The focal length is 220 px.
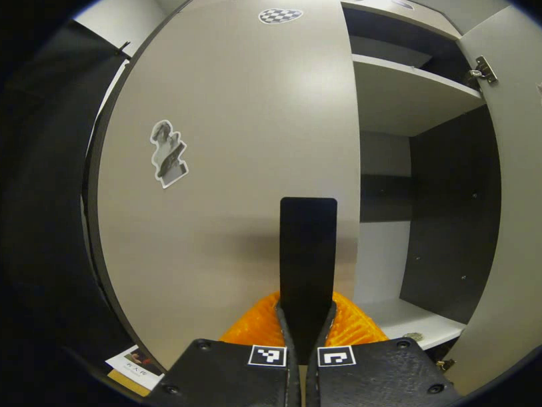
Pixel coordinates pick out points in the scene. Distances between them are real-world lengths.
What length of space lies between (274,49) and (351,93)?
86 millimetres

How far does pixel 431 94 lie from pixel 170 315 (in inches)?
17.14

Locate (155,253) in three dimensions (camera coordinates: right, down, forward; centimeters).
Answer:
(-10.1, 4.7, 15.9)

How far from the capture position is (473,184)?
218 millimetres

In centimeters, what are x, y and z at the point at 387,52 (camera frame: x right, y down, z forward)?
(20.9, -34.1, 27.0)

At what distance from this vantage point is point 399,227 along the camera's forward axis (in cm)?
43.0

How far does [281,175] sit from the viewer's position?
151 millimetres

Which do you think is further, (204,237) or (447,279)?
(447,279)

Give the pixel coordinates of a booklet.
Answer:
(133, 363)

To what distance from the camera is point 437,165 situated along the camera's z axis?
0.317 m

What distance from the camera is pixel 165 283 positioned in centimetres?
15.9

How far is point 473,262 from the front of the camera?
209 mm

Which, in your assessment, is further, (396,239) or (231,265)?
(396,239)

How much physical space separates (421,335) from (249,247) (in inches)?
12.85

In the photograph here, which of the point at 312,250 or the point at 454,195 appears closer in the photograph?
the point at 312,250

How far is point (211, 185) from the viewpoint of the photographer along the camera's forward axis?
15.4 cm

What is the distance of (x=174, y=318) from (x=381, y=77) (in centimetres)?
37.9

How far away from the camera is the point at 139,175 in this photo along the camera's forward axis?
15.6cm

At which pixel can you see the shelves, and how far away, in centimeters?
(404,88), 20.6 centimeters
